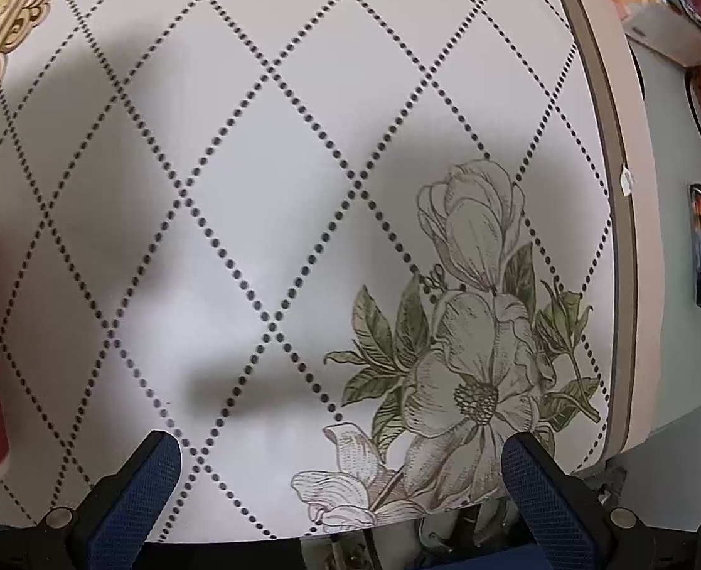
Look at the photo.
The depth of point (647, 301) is 10.1 inches.
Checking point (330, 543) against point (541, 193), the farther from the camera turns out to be point (330, 543).
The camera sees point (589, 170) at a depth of 9.8 inches.
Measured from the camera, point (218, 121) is 8.3 inches away.
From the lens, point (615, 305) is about 10.0 inches away.
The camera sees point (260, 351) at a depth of 8.4 inches.
